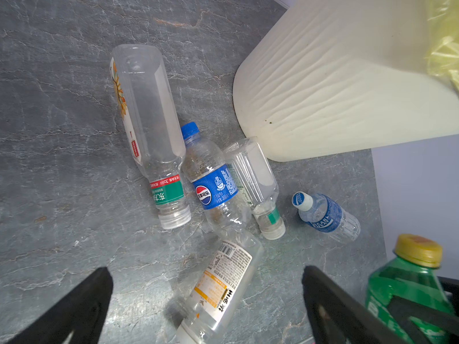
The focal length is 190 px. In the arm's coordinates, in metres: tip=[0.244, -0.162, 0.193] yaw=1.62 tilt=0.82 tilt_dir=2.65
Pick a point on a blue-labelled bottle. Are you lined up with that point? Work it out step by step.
Blue-labelled bottle: at (322, 214)
Going straight down, the gripper lands at: (131, 240)
Error right in the picture ≈ 0.322 m
Error up in the picture ≈ 0.030 m
Picture right, in the arm's axes = (cos(yaw), sin(yaw)) = (cos(1.62), sin(1.62)) = (-0.049, 0.999)
Picture up, in the arm's axes = (-sin(yaw), cos(yaw)) = (-0.999, -0.049)
Move = error right * picture right + error up * picture up = 0.322 * (-0.049, 0.999) + 0.030 * (-0.999, -0.049) = (-0.046, 0.320) m
Target = tip + move = (0.244, -0.162) + (-0.046, 0.320) = (0.198, 0.158) m
Length of the move = sqrt((-0.046)^2 + 0.320^2) = 0.323 m
Lined up (within 0.02 m)? 0.323 >= 0.02, so no
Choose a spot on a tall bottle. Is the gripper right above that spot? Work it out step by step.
Tall bottle: at (139, 75)
Going straight down, the gripper lands at: (131, 240)
Error right in the picture ≈ -0.017 m (measured parallel to the ground, though from here the point appears right of the landing spot)
Error up in the picture ≈ 0.175 m
Picture right, in the arm's axes = (cos(yaw), sin(yaw)) = (cos(1.62), sin(1.62)) = (-0.049, 0.999)
Picture up, in the arm's axes = (-sin(yaw), cos(yaw)) = (-0.999, -0.049)
Move = error right * picture right + error up * picture up = -0.017 * (-0.049, 0.999) + 0.175 * (-0.999, -0.049) = (-0.174, -0.026) m
Target = tip + move = (0.244, -0.162) + (-0.174, -0.026) = (0.070, -0.188) m
Length of the move = sqrt((-0.174)^2 + (-0.026)^2) = 0.176 m
Lined up (within 0.02 m)? 0.176 >= 0.02, so no
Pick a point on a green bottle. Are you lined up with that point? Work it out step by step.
Green bottle: at (406, 278)
Going straight down, the gripper lands at: (131, 240)
Error right in the picture ≈ 0.266 m
Error up in the picture ≈ -0.037 m
Picture right, in the arm's axes = (cos(yaw), sin(yaw)) = (cos(1.62), sin(1.62)) = (-0.049, 0.999)
Picture up, in the arm's axes = (-sin(yaw), cos(yaw)) = (-0.999, -0.049)
Move = error right * picture right + error up * picture up = 0.266 * (-0.049, 0.999) + (-0.037) * (-0.999, -0.049) = (0.024, 0.268) m
Target = tip + move = (0.244, -0.162) + (0.024, 0.268) = (0.268, 0.106) m
Length of the move = sqrt(0.024^2 + 0.268^2) = 0.269 m
Lined up (within 0.02 m)? 0.269 >= 0.02, so no
